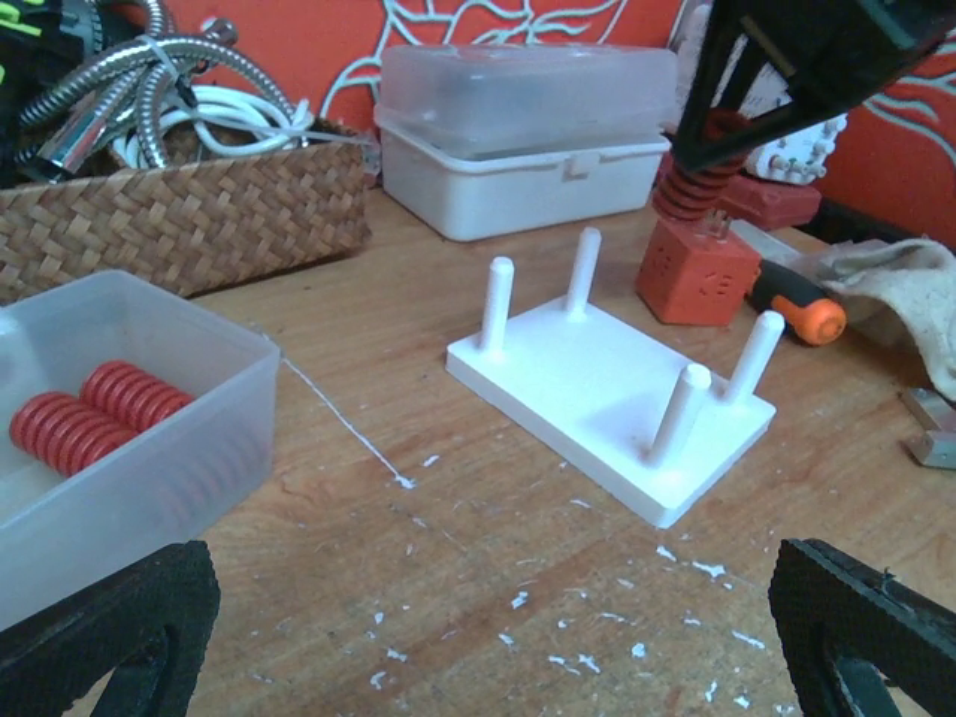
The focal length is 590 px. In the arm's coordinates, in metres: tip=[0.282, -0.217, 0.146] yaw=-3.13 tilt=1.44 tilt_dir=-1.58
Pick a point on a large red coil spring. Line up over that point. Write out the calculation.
Large red coil spring: pixel (57, 429)
Going straight down, the gripper lands: below the picture
Error right in the picture ~ -0.176 m
Error up in the picture ~ 0.127 m
Picture right, in the arm's axes = (cos(yaw), sin(yaw)) = (cos(-3.13), sin(-3.13)) = (-1.000, -0.012)
Picture up, in the arm's axes = (-sin(yaw), cos(yaw)) = (0.012, -1.000)
Move = error right * picture right + error up * picture up = -0.176 * (-1.000, -0.012) + 0.127 * (0.012, -1.000) = (0.178, -0.125) m
Goal = tip + move = (0.282, -0.217) + (0.178, -0.125) = (0.460, -0.342) m
Length of the move = sqrt(0.178**2 + (-0.125)**2) = 0.218 m
Already lined up (within 0.02 m)? 0.218 >= 0.02, so no
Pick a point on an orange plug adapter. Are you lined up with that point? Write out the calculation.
Orange plug adapter: pixel (698, 272)
Going straight down, the gripper lands: below the picture
Error right in the picture ~ 0.152 m
Error up in the picture ~ 0.313 m
Picture right, in the arm's axes = (cos(yaw), sin(yaw)) = (cos(-3.13), sin(-3.13)) = (-1.000, -0.012)
Picture up, in the arm's axes = (-sin(yaw), cos(yaw)) = (0.012, -1.000)
Move = error right * picture right + error up * picture up = 0.152 * (-1.000, -0.012) + 0.313 * (0.012, -1.000) = (-0.148, -0.315) m
Goal = tip + move = (0.282, -0.217) + (-0.148, -0.315) = (0.134, -0.532) m
Length of the move = sqrt((-0.148)**2 + (-0.315)**2) = 0.348 m
Lined up (within 0.02 m)? 0.348 >= 0.02, so no
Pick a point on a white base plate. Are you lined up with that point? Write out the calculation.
White base plate: pixel (586, 381)
Going straight down, the gripper lands: below the picture
Error right in the picture ~ 0.065 m
Error up in the picture ~ 0.215 m
Picture right, in the arm's axes = (cos(yaw), sin(yaw)) = (cos(-3.13), sin(-3.13)) = (-1.000, -0.012)
Picture up, in the arm's axes = (-sin(yaw), cos(yaw)) = (0.012, -1.000)
Move = error right * picture right + error up * picture up = 0.065 * (-1.000, -0.012) + 0.215 * (0.012, -1.000) = (-0.062, -0.216) m
Goal = tip + move = (0.282, -0.217) + (-0.062, -0.216) = (0.220, -0.433) m
Length of the move = sqrt((-0.062)**2 + (-0.216)**2) = 0.225 m
Lined up (within 0.02 m)? 0.225 >= 0.02, so no
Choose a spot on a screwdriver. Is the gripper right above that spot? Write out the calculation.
Screwdriver: pixel (814, 317)
Going straight down, the gripper lands: below the picture
Error right in the picture ~ 0.237 m
Error up in the picture ~ 0.299 m
Picture right, in the arm's axes = (cos(yaw), sin(yaw)) = (cos(-3.13), sin(-3.13)) = (-1.000, -0.012)
Picture up, in the arm's axes = (-sin(yaw), cos(yaw)) = (0.012, -1.000)
Move = error right * picture right + error up * picture up = 0.237 * (-1.000, -0.012) + 0.299 * (0.012, -1.000) = (-0.233, -0.302) m
Goal = tip + move = (0.282, -0.217) + (-0.233, -0.302) = (0.049, -0.519) m
Length of the move = sqrt((-0.233)**2 + (-0.302)**2) = 0.381 m
Lined up (within 0.02 m)? 0.381 >= 0.02, so no
